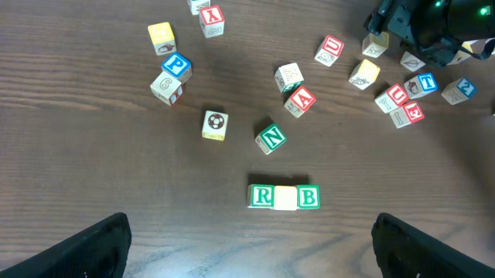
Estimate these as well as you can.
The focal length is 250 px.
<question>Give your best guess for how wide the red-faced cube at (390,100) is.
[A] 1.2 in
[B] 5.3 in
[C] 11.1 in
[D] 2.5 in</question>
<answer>[A] 1.2 in</answer>
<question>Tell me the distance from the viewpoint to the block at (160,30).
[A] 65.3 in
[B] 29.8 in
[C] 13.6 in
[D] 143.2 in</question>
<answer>[C] 13.6 in</answer>
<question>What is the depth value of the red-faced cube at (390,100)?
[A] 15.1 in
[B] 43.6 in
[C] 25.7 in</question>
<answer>[A] 15.1 in</answer>
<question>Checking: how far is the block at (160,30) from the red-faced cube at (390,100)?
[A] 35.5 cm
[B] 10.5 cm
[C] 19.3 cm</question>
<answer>[A] 35.5 cm</answer>
